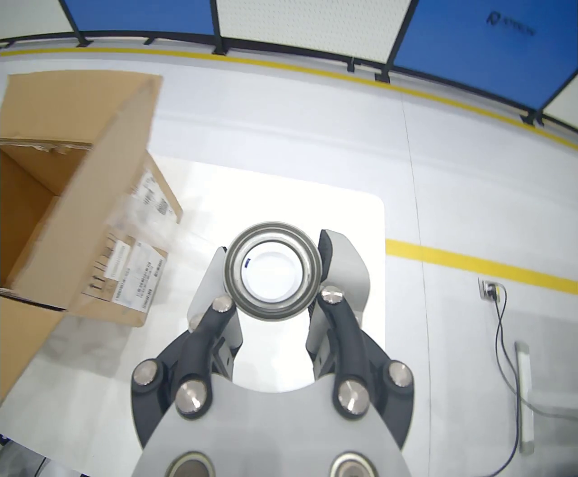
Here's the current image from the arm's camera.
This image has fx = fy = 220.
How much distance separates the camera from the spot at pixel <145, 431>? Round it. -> 6 cm
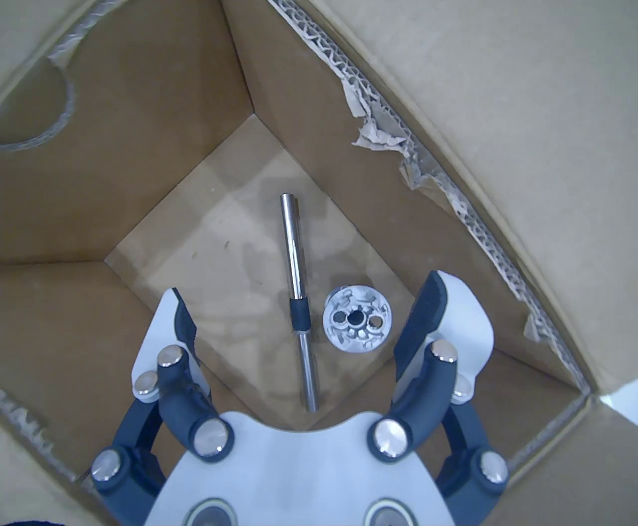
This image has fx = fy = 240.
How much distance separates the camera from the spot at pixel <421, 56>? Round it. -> 9 cm
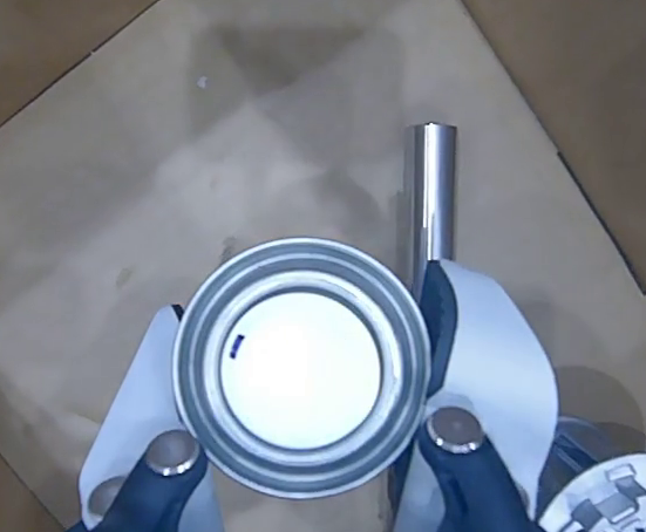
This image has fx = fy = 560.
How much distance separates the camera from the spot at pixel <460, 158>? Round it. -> 19 cm
